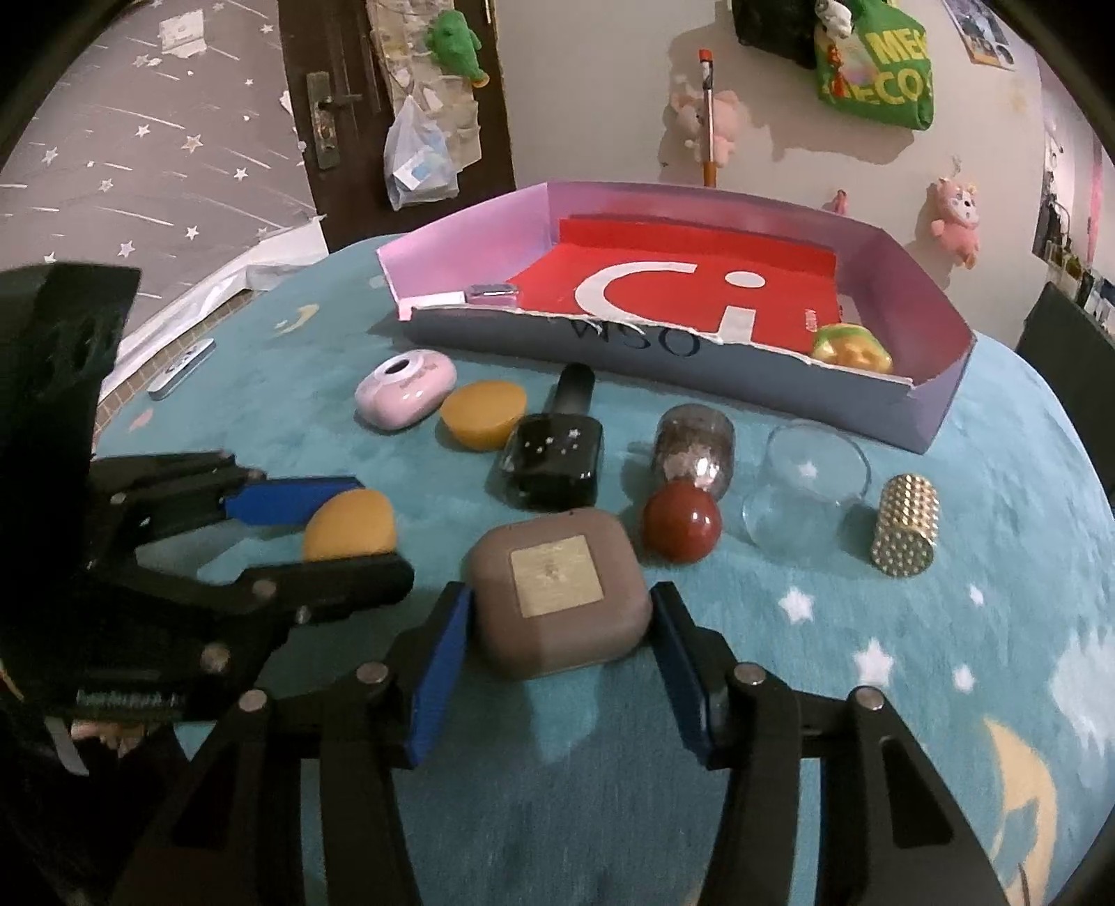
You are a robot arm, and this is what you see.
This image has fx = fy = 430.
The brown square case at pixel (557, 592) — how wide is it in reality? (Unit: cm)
I'd say 4.7 cm.
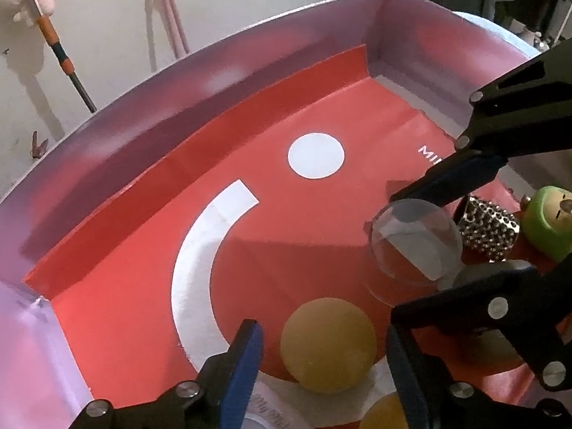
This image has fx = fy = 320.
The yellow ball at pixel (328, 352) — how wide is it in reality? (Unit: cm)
I'd say 3.8 cm.
